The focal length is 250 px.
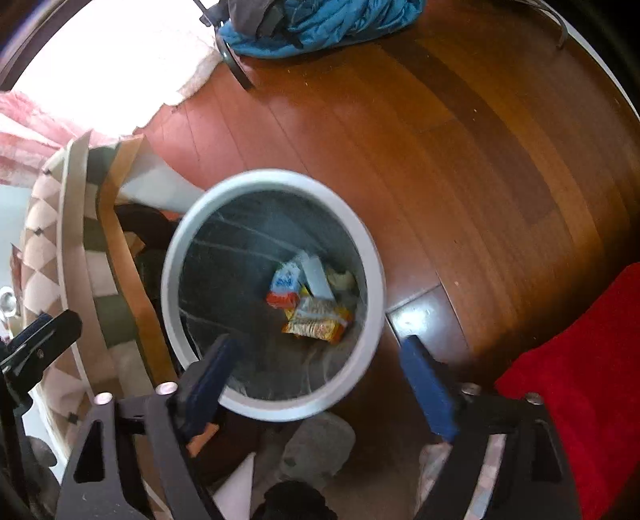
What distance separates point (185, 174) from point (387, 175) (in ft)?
1.80

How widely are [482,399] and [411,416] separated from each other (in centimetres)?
44.8

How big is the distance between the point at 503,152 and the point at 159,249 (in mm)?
821

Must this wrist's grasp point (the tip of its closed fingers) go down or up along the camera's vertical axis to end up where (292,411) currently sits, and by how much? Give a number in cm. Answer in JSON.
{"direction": "down", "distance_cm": 9.4}

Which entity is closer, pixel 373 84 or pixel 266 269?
pixel 266 269

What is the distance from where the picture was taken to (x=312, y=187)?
20.5 cm

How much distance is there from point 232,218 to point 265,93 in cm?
50.6

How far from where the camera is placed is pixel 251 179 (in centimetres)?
22.3

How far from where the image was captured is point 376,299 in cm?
18.6

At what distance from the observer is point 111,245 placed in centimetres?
28.9

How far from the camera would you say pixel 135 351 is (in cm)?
24.6

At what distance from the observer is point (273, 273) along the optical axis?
0.45 meters

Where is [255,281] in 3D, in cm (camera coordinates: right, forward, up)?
(-10.6, 40.5, -1.6)

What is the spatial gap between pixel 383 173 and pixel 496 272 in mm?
298

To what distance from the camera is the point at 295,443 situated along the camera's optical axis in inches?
16.14

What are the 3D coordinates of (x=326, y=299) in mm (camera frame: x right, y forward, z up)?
(12, 402, -45)

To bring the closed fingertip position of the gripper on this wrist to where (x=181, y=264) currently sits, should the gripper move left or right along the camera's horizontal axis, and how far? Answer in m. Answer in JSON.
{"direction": "left", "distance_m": 0.163}

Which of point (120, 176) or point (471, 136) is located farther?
point (471, 136)

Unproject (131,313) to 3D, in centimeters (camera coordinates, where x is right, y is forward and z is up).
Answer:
(-25.5, 26.4, -5.7)

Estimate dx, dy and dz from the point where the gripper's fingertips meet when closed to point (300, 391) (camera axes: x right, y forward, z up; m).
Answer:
(-0.020, 0.100, -0.085)

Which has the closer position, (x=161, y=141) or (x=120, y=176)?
(x=120, y=176)

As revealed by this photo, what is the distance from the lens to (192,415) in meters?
0.06

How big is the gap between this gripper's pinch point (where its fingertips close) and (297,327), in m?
0.25

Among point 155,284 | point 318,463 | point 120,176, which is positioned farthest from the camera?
point 155,284

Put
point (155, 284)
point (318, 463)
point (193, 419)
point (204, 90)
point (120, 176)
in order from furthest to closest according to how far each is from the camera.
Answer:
point (204, 90) → point (155, 284) → point (318, 463) → point (120, 176) → point (193, 419)

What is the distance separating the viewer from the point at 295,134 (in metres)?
0.51

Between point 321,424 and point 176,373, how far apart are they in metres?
0.29
